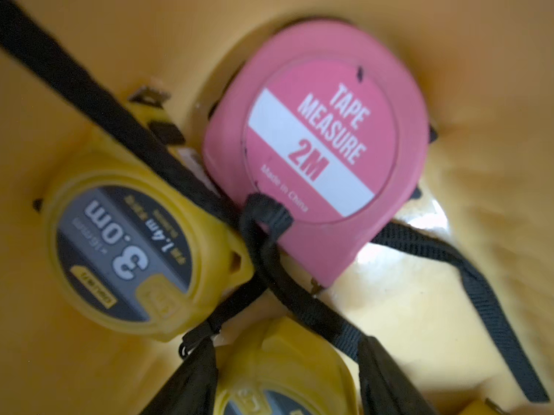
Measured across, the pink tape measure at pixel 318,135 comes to two inches.
